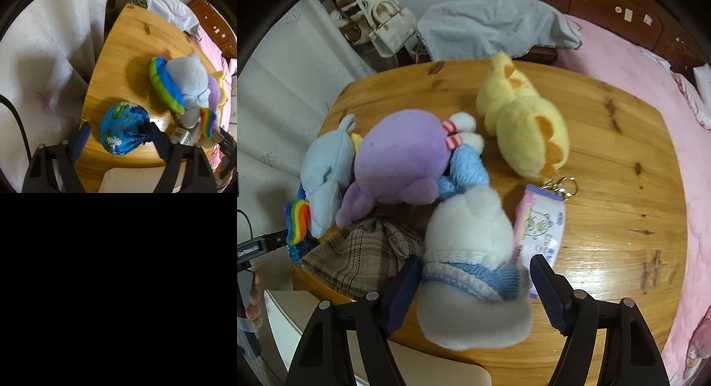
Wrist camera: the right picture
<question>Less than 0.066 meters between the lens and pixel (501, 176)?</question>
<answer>No.</answer>
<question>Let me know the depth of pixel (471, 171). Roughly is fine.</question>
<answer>0.13 meters.</answer>
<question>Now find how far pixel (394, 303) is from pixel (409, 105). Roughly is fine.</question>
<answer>0.21 meters.</answer>
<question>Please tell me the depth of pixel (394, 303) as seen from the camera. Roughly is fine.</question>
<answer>0.07 meters.</answer>
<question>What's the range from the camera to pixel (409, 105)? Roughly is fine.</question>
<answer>0.19 meters.</answer>
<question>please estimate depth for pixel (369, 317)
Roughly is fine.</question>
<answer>0.05 meters.</answer>
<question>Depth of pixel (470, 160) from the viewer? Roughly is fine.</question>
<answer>0.13 meters.</answer>
